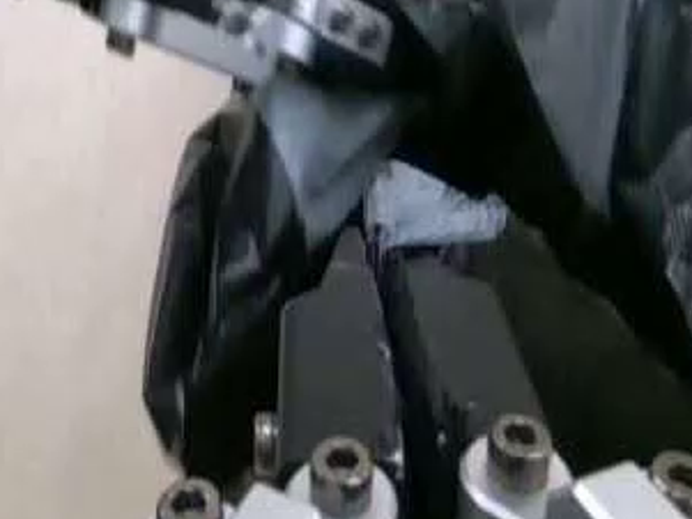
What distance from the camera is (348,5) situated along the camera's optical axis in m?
0.170

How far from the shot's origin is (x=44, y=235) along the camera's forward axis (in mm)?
552

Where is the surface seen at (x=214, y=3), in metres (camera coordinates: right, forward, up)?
(-0.027, 0.151, 0.039)

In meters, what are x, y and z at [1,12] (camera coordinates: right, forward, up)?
(-0.257, 0.533, 0.138)

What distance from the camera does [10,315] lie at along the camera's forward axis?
22.59 inches

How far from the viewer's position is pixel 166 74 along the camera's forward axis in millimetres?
501

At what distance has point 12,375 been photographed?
0.583 m

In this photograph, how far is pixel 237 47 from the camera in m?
0.160

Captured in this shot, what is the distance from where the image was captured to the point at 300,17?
16.2 cm

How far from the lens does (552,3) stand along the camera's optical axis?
0.545 ft

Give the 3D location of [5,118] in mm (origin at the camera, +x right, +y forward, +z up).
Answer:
(-259, 546, 81)

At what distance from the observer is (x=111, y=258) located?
53.7 centimetres
